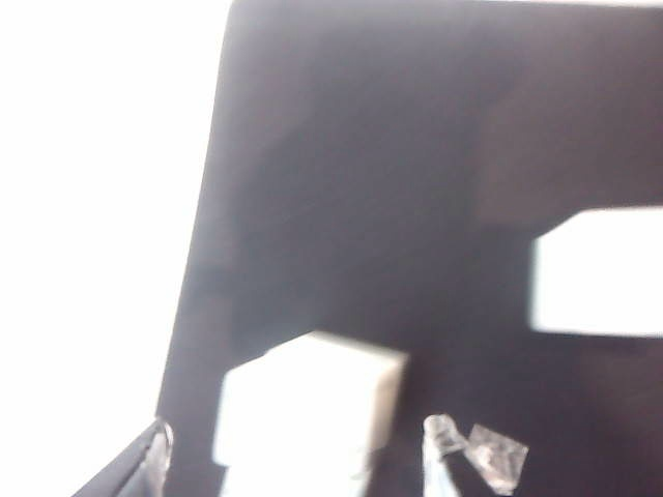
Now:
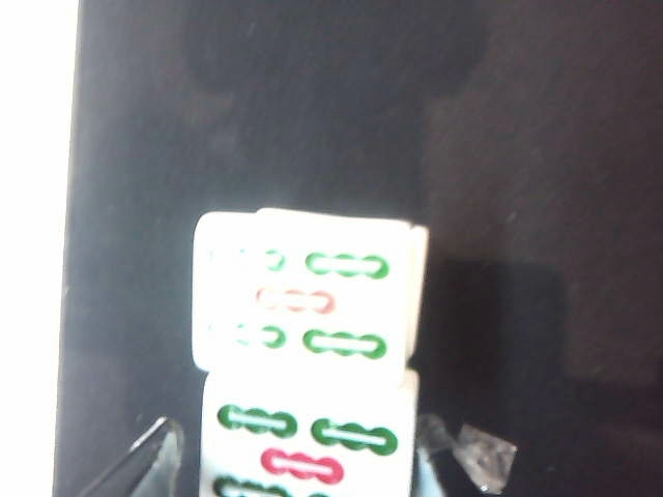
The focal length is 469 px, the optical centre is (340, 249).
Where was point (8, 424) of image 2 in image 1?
[88, 463]
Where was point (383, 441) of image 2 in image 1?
out of view
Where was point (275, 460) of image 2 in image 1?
out of view
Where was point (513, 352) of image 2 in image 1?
hidden
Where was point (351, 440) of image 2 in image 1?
out of view
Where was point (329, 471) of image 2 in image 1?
out of view
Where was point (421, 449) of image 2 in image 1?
on the gripper
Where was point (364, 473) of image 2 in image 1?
out of view
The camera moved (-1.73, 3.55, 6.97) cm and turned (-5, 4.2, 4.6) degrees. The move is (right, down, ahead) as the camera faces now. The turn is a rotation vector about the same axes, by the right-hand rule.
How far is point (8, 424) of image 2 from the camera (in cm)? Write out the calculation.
In image 1: (88, 463)
Lens distortion: small
Corrected for the turn = (88, 463) rotated by (5, -4.2, -4.6) degrees = (69, 444)
Shift in x = 69 − 8 = 61 px
Pixels from centre = 69 − 340 = -271 px
Depth = (focal length × move right − pixels from centre × move ahead) ÷ shift = (469 × (-1.73) − (-271) × 6.97) ÷ 61 = (-811.37 − (-1888.87)) ÷ 61 = 1077.5 ÷ 61 = 17.7 cm
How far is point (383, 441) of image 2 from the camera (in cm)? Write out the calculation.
In image 1: out of view, so can't triangulate
Depth ≈ 9.1 cm
